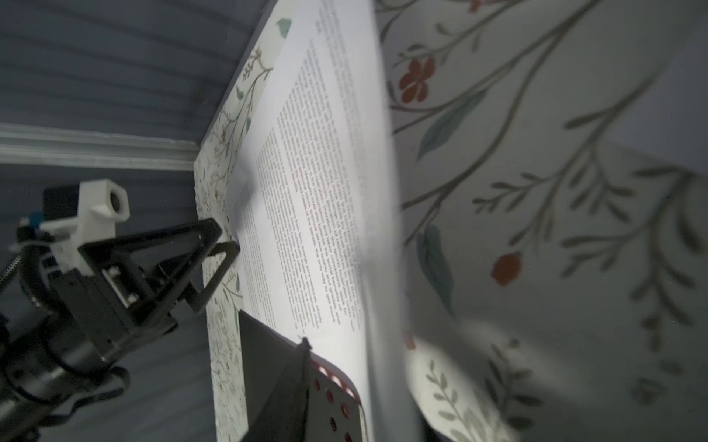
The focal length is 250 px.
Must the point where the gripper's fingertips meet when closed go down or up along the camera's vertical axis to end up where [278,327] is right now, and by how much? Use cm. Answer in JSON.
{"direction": "down", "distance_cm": 4.0}

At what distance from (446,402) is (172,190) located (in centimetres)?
62.0

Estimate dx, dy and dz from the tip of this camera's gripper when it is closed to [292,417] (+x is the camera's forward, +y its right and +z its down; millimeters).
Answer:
(-33, -11, -4)

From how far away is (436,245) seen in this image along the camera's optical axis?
0.300 ft

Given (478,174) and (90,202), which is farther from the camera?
(90,202)

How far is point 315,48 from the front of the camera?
5.67 inches

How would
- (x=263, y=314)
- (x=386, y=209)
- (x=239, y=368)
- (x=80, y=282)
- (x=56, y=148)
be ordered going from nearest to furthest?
(x=386, y=209) < (x=80, y=282) < (x=263, y=314) < (x=239, y=368) < (x=56, y=148)

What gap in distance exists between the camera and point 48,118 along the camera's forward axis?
38.5cm

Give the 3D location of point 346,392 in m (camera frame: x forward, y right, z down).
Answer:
(0.141, 0.003, 0.094)

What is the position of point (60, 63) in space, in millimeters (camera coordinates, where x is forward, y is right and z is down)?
(280, -317, -162)

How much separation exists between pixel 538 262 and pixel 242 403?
38.4 centimetres

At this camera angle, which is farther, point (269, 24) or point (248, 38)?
point (248, 38)

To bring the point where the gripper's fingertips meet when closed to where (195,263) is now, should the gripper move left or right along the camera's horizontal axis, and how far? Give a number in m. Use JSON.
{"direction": "left", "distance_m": 0.106}

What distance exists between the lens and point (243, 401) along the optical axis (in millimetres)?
321

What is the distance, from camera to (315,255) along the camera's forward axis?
0.524 feet

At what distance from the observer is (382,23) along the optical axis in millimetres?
105

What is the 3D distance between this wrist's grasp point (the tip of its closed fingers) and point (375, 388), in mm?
43

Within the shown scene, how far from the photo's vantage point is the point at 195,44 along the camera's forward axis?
0.912ft

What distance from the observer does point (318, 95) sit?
0.477 ft

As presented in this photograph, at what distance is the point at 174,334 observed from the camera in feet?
1.71

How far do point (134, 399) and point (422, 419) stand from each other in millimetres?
623

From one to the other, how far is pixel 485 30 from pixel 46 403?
318 mm

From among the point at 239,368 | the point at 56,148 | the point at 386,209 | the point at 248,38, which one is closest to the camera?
the point at 386,209

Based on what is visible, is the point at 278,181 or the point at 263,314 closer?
the point at 278,181

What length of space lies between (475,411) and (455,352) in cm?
1.8

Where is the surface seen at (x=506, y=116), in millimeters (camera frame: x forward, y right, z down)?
(71, 47, -27)
